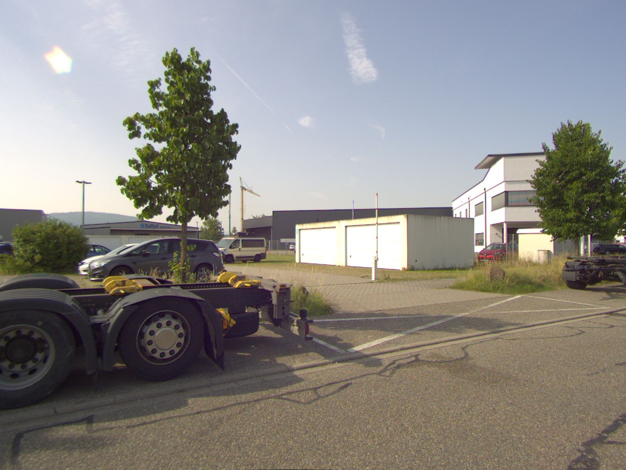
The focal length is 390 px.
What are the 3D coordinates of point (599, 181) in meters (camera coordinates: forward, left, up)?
(15.38, -10.99, 1.95)

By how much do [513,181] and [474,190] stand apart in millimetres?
11997

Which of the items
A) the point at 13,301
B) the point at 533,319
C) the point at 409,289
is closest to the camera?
the point at 13,301

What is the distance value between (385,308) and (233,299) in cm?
441

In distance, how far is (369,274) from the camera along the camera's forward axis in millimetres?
15657

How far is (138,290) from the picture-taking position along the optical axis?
4.85 meters

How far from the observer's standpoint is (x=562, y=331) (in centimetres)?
724

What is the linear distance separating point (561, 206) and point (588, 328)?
35.6 feet

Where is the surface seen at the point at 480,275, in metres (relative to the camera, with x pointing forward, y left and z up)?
(12.85, -5.44, -1.26)

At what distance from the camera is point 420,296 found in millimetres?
10810

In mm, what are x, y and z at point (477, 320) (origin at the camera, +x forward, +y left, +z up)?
(7905, -3292, -1656)

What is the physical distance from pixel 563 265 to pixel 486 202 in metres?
36.2

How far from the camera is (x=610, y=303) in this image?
10.4 metres

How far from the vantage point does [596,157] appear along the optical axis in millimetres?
15559

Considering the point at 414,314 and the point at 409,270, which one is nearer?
the point at 414,314

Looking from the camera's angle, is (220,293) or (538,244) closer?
(220,293)

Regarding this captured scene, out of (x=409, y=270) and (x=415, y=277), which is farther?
(x=409, y=270)

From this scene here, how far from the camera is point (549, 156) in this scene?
1640 cm

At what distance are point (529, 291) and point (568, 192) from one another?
5611 mm

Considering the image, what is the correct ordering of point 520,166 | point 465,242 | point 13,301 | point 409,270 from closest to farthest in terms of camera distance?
1. point 13,301
2. point 409,270
3. point 465,242
4. point 520,166

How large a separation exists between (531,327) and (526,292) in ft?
16.2

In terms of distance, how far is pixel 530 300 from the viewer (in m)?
10.5

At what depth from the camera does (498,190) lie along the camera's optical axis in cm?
4273
